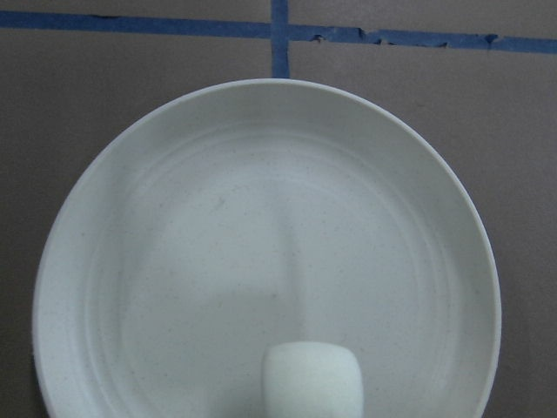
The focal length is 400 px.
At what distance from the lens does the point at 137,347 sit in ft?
0.616

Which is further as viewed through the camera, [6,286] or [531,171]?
[531,171]

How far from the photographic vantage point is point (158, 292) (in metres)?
0.194

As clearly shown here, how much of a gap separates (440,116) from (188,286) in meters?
0.168

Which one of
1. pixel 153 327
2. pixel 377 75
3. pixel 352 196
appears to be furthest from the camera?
pixel 377 75

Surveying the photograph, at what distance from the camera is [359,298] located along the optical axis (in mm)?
202

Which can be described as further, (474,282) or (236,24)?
(236,24)

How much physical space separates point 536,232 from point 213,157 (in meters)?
0.182

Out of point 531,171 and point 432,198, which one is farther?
point 531,171

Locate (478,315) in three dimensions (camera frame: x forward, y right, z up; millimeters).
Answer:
(194, 96, -50)

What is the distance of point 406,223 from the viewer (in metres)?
0.212

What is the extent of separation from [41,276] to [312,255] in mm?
122

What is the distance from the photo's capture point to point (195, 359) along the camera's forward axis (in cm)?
18.9

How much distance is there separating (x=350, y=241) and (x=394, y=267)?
0.026 m

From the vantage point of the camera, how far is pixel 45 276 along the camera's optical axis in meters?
0.171

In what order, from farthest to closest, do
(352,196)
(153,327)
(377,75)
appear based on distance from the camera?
1. (377,75)
2. (352,196)
3. (153,327)

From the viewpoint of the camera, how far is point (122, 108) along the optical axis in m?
0.213

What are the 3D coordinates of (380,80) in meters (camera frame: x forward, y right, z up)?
(0.233, 0.059, 0.075)

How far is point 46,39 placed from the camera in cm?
21.6

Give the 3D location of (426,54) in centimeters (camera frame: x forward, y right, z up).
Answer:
(24.0, 8.7, 9.3)

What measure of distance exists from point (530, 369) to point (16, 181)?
0.910 ft

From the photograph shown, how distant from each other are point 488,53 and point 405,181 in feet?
0.354

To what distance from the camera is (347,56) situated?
234 mm
